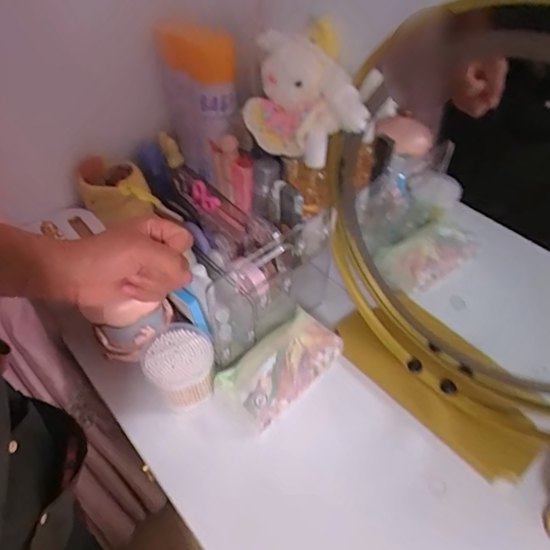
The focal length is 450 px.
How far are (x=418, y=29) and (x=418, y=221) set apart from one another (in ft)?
1.074

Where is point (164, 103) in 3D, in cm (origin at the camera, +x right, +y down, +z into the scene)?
(-15.9, -24.8, 64.4)

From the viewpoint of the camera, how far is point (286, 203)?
55.3 centimetres

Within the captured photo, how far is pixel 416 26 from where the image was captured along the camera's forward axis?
0.765m

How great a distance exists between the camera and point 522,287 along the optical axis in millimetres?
765

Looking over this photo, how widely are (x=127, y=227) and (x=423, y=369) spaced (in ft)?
1.445

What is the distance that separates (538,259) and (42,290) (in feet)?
2.452

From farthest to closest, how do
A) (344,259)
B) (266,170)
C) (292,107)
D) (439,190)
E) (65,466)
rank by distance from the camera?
(439,190), (344,259), (266,170), (292,107), (65,466)

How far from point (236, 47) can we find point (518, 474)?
62.2 centimetres

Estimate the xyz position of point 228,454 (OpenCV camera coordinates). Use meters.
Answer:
(-0.094, 0.367, 0.913)

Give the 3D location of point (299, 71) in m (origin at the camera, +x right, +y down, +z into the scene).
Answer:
(0.026, -0.222, 0.486)

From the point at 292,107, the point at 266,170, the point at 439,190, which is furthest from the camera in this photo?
the point at 439,190

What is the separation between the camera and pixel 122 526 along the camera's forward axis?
3.655 feet

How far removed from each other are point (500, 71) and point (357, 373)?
0.441 meters

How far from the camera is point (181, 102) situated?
630mm

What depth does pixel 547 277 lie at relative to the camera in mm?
748

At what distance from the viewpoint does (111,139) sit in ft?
2.204

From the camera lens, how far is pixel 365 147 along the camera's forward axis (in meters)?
0.579

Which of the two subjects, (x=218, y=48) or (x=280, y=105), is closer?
(x=280, y=105)

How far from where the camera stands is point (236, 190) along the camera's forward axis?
2.032ft

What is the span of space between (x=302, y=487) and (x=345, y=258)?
479 mm

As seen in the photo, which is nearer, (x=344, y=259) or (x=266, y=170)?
(x=266, y=170)

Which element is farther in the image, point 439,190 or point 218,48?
point 439,190
